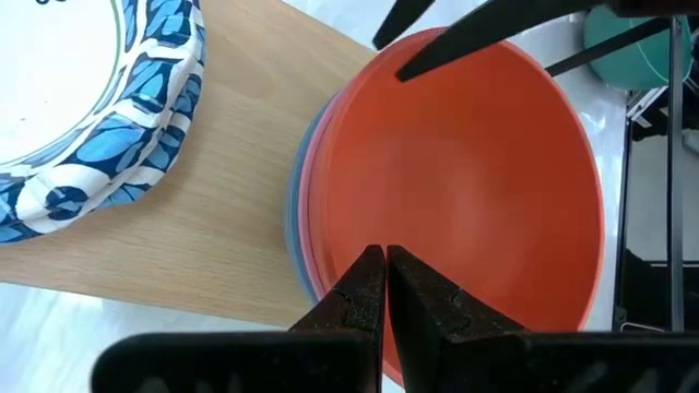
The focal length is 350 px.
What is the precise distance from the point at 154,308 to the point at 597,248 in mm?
242

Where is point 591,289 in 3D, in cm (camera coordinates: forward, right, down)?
(16.5, 11.2, 4.2)

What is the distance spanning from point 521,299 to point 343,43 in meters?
0.200

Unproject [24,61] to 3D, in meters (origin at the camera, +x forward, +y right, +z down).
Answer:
(0.141, -0.132, -0.056)

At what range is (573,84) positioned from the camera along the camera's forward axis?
45.5cm

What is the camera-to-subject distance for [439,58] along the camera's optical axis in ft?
0.351

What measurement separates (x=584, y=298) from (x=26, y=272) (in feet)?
0.834

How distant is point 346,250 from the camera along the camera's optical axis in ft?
0.564

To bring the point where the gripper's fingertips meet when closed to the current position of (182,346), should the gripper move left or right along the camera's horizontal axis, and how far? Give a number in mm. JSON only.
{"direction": "left", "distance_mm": 27}

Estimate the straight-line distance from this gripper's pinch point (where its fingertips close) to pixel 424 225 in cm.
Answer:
9.6

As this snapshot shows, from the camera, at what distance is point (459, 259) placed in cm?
20.1

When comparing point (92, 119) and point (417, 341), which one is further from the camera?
point (92, 119)

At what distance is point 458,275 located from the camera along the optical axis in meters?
0.198

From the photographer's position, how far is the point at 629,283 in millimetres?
456

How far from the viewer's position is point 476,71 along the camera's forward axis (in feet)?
0.553

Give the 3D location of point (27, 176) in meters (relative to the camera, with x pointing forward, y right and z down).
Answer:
(0.109, -0.102, -0.007)

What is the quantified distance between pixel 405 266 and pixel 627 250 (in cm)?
52.3

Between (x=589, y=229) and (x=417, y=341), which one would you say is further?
(x=589, y=229)

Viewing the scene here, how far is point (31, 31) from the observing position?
5.64 inches

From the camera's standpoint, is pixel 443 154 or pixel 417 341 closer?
pixel 417 341

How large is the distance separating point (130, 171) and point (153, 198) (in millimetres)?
52

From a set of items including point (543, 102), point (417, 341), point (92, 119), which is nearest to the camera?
point (417, 341)

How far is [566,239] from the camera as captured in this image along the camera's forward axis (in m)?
0.183

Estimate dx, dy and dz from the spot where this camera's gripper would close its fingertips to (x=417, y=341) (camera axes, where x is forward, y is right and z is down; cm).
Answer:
(-3.7, 0.3, 1.0)

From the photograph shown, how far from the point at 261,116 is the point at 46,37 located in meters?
0.101

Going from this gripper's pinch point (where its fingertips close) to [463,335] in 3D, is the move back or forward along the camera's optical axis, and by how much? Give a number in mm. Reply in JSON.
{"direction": "back", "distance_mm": 53}

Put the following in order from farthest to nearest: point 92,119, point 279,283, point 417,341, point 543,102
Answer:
1. point 279,283
2. point 543,102
3. point 92,119
4. point 417,341
